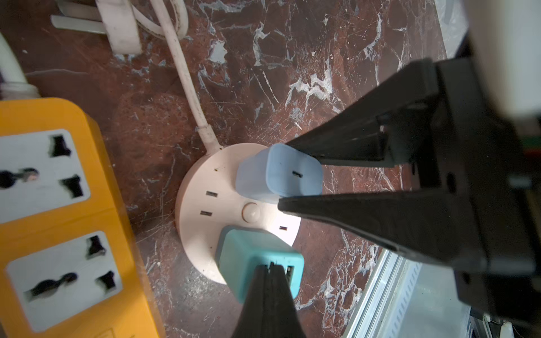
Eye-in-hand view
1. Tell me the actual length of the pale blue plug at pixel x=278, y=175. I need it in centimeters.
Probably 5.8 centimeters.
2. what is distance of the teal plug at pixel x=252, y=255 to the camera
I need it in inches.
Around 3.8 inches.
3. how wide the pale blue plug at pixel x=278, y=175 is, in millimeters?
Looks like 27 millimeters.
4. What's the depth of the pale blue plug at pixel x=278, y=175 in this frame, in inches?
Roughly 4.0 inches from the viewpoint.
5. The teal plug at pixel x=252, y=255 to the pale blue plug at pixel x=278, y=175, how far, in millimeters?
Around 40 millimeters, point to point.
